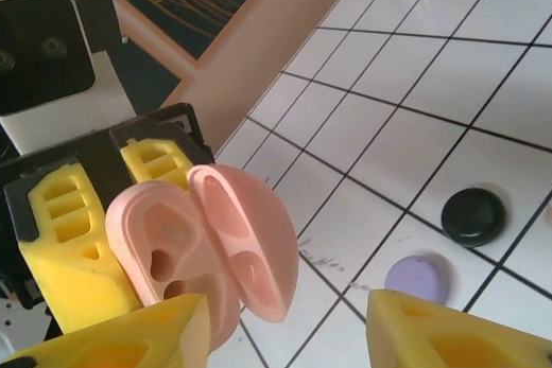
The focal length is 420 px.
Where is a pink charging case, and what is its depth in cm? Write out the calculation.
Position in the image: (219, 240)
Edge pixels: (132, 285), (289, 218)
Span in the image = sqrt((289 - 132)^2 + (285 - 218)^2) = 171 px
Physical span: about 4.5 cm
Depth = focal length * physical span / span in the image = 420 * 4.5 / 171 = 11.1 cm
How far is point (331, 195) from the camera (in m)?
0.474
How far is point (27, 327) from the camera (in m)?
0.425
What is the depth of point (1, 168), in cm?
15.7
